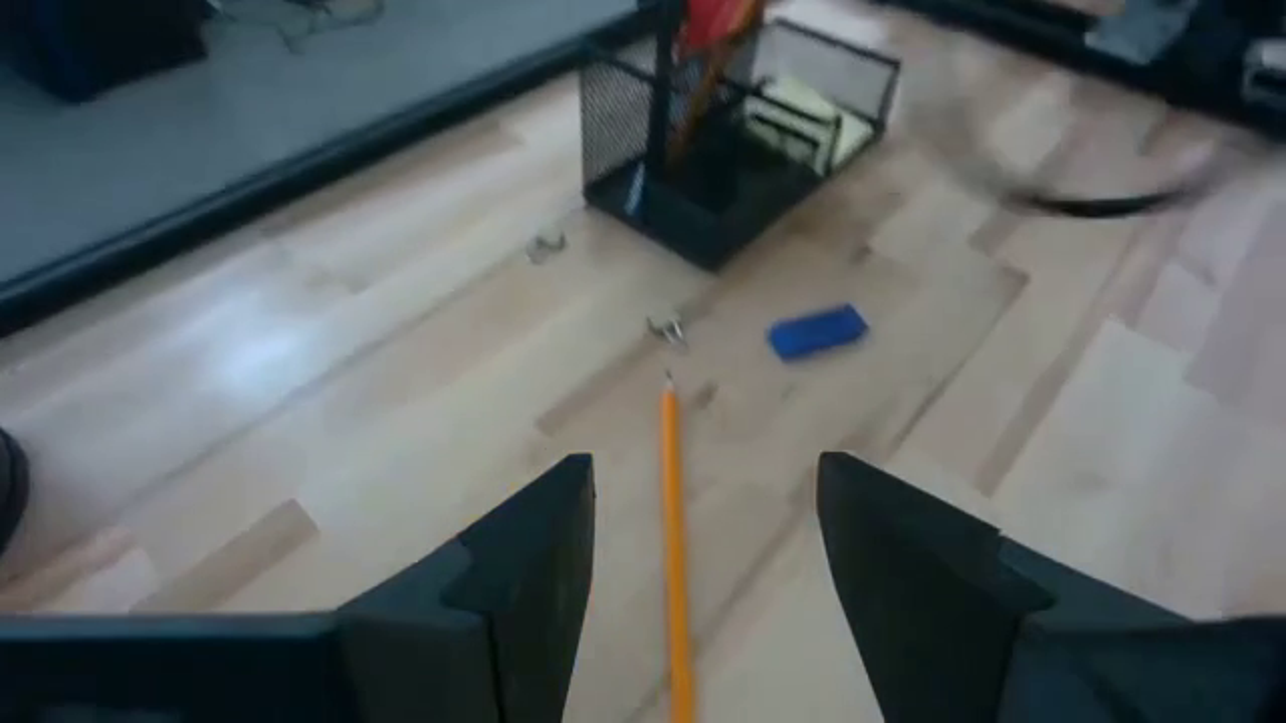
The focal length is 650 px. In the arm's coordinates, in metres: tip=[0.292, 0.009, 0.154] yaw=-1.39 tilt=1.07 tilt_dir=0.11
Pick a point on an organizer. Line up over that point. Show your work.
Organizer: at (734, 125)
Where the gripper would land: (631, 703)
Offset right in the image ~ 0.061 m
Offset up in the image ~ 0.346 m
Image right, in the arm's axes = (cos(yaw), sin(yaw)) = (cos(-1.39), sin(-1.39)) = (0.180, -0.984)
Image up, in the arm's axes = (-sin(yaw), cos(yaw)) = (0.984, 0.180)
Move = offset right * image right + offset up * image up = 0.061 * (0.180, -0.984) + 0.346 * (0.984, 0.180) = (0.351, 0.002) m
Target = tip + move = (0.292, 0.009) + (0.351, 0.002) = (0.643, 0.011) m
Distance to move = sqrt(0.351**2 + 0.002**2) = 0.351 m
Already lined up (within 0.02 m)? 0.351 >= 0.02, so no
